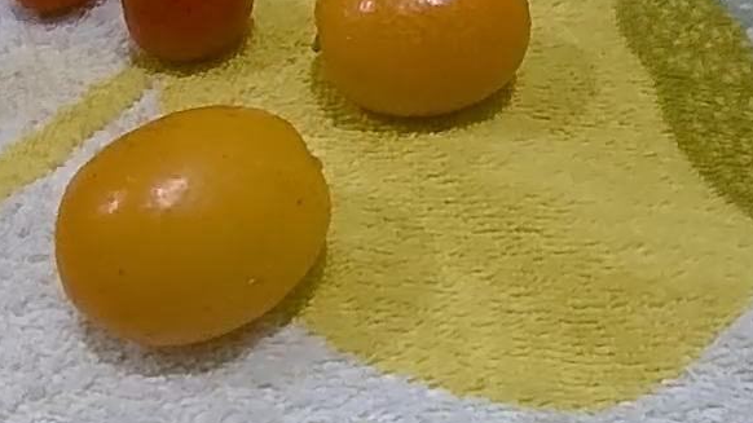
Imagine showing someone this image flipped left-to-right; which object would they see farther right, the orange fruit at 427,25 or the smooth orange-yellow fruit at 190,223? the smooth orange-yellow fruit
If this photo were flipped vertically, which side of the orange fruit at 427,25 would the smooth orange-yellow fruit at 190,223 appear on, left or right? left
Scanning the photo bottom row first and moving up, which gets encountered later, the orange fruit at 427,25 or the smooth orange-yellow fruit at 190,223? the orange fruit
